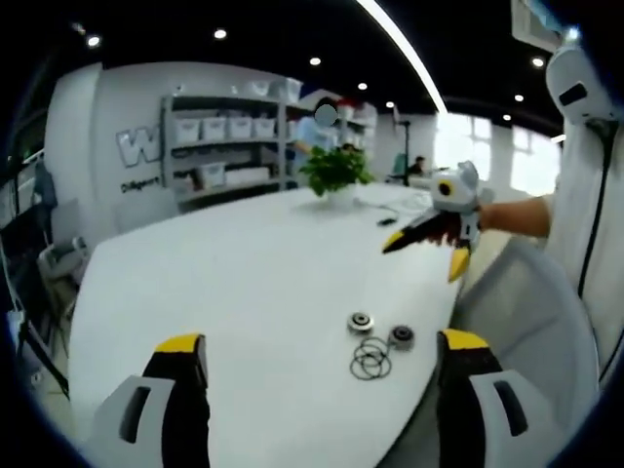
Question: What's the camera depth reading for the surface at (207, 94) (m)? No need to be exact.
Answer: 1.5 metres

Question: Which is nearer in depth, the surface at (304, 109) or the surface at (413, 242)?
Answer: the surface at (413, 242)

Question: Which is nearer to us in this shot, the surface at (359, 126) or the surface at (276, 134)?
Answer: the surface at (276, 134)

Question: What is the distance between the camera and the surface at (440, 105) (m)? No need to be exact.
Answer: 3.4 metres

